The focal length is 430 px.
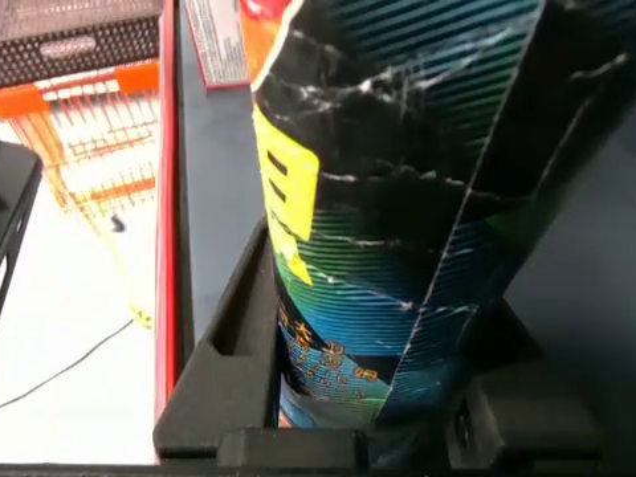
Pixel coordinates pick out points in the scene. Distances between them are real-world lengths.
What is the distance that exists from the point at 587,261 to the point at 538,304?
4.0cm

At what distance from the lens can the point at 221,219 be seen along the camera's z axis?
25.0 centimetres

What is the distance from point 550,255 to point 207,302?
0.176 metres

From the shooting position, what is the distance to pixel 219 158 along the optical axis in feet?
0.953

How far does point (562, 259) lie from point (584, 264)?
0.010 meters

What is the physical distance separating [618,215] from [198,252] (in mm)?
229

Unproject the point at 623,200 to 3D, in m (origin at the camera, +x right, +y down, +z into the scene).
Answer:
(0.173, -0.021, 0.242)

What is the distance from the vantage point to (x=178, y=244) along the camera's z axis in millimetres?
239

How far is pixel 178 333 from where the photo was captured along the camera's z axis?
0.199 m

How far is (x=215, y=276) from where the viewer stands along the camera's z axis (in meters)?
0.221

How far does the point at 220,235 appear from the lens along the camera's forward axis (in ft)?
0.790

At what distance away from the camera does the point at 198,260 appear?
0.230 m

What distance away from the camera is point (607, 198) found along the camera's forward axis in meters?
0.246

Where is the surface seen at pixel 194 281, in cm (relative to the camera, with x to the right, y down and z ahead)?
(-6.2, 2.2, 22.0)

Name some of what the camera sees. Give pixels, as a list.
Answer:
- orange wire cart (86,92)
